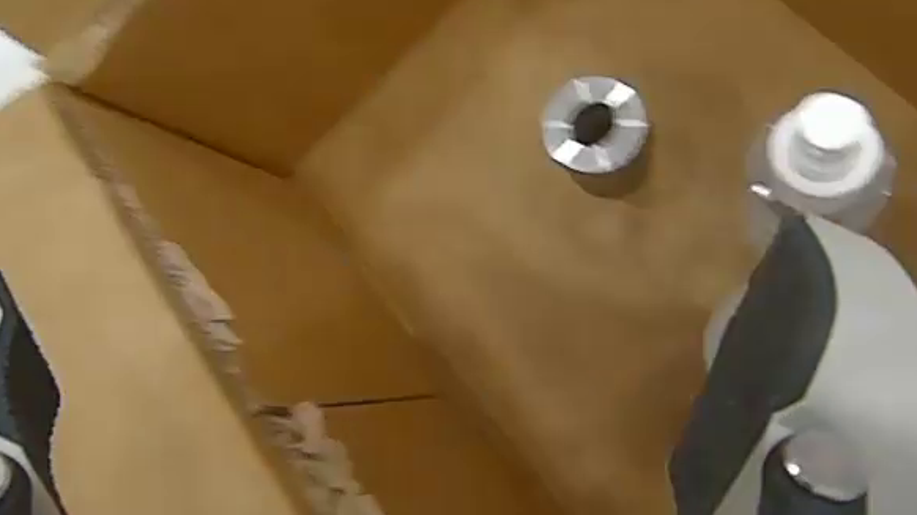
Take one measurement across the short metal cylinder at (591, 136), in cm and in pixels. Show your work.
Actual size: about 4.1 cm
Endpoints: (542, 136), (649, 136)
Size in pixels = 649 - 542 = 107 px
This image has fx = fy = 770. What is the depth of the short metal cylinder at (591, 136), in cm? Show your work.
Distance = focal length * actual size / size in pixels = 770 * 4.1 / 107 = 29.5 cm
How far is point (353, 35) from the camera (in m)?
0.363
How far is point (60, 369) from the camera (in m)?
0.230
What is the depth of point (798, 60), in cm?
31.8
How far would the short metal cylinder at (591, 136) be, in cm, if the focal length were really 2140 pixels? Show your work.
Distance = focal length * actual size / size in pixels = 2140 * 4.1 / 107 = 82.0 cm
